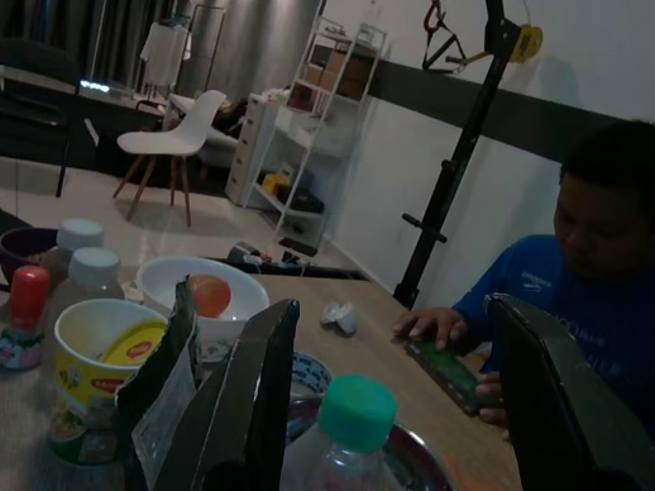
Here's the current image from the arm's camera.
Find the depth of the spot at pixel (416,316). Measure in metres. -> 0.772 m
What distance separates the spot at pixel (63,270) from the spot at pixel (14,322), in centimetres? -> 5.7 cm
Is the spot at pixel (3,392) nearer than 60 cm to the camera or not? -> Yes
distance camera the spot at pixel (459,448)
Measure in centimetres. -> 55.9 cm
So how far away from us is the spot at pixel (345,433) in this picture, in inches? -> 7.6 in
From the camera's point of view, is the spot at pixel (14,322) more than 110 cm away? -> No
